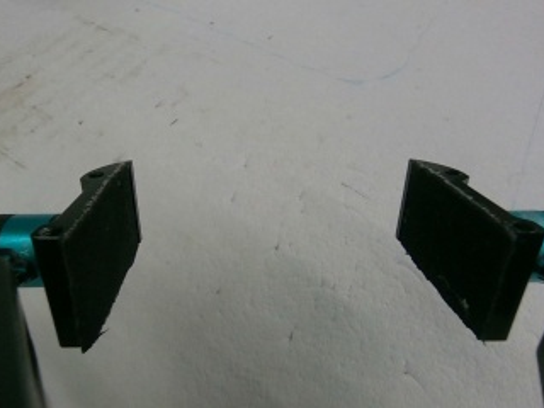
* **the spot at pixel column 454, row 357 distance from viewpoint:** 125 mm
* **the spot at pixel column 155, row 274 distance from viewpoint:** 129 mm
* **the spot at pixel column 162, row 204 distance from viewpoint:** 145 mm
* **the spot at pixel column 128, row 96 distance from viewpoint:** 179 mm
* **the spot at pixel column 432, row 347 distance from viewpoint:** 126 mm
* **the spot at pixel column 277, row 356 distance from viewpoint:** 119 mm
